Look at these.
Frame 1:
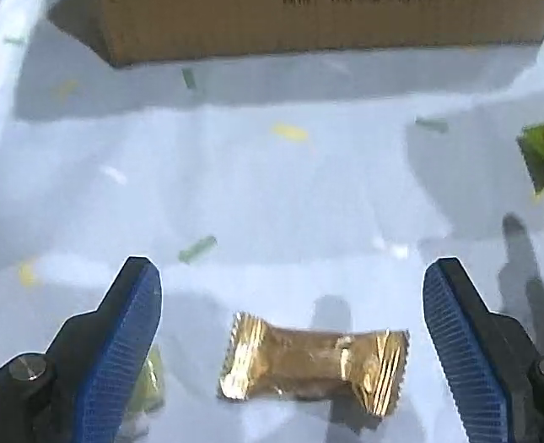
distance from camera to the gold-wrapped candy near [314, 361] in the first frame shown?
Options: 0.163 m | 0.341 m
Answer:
0.163 m
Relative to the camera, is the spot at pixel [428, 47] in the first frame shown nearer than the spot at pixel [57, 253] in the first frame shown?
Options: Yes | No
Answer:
No
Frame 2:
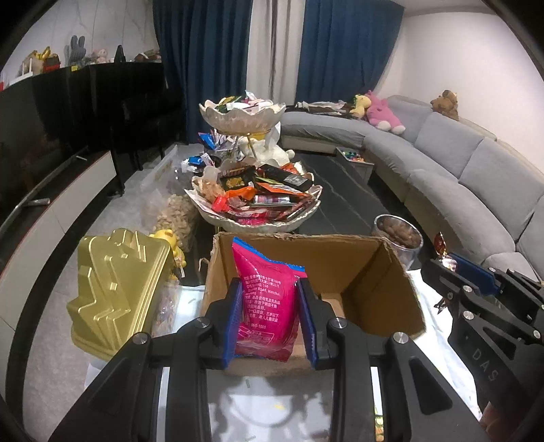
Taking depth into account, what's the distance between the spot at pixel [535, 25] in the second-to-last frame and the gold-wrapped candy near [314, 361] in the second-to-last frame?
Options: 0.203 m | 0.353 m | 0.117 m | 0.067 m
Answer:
0.203 m
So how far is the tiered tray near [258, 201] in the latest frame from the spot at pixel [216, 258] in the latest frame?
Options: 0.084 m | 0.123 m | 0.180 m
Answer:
0.180 m
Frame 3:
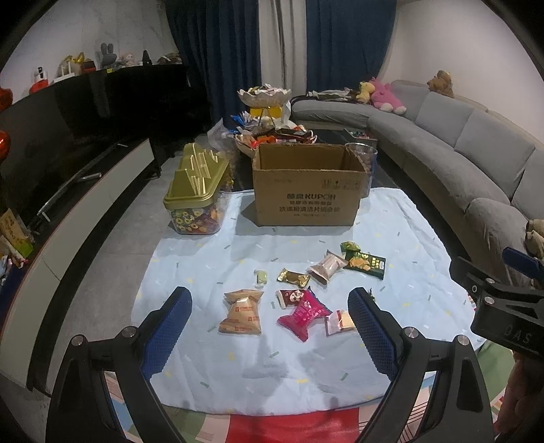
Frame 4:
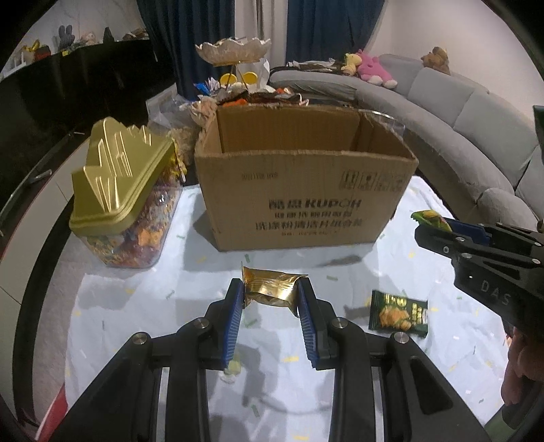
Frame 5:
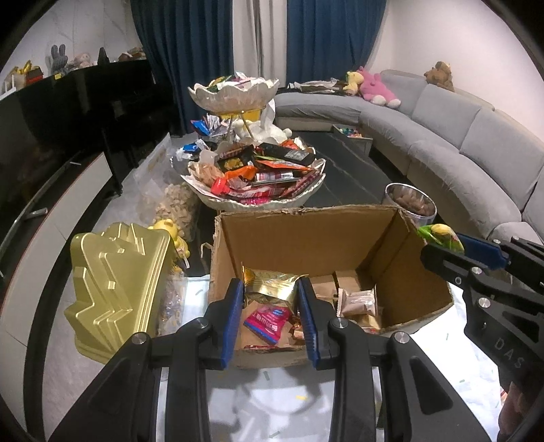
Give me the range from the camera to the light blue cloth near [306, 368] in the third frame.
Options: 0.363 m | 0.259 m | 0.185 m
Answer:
0.259 m
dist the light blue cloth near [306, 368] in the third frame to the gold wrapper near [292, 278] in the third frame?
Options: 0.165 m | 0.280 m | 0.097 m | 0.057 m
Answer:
0.165 m
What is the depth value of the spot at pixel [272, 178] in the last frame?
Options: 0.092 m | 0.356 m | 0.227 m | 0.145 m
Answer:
0.356 m
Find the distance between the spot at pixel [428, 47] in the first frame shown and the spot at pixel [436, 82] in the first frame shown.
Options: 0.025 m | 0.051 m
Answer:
0.025 m
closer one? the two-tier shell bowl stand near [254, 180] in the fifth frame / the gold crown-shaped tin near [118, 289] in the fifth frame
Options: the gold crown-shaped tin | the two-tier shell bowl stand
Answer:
the gold crown-shaped tin
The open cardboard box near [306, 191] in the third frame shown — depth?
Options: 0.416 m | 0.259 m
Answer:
0.416 m
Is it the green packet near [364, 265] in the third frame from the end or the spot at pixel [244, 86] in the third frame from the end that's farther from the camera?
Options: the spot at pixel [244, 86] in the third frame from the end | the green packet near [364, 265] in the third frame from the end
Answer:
the spot at pixel [244, 86] in the third frame from the end
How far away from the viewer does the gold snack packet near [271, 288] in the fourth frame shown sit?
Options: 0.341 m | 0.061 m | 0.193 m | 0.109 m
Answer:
0.109 m
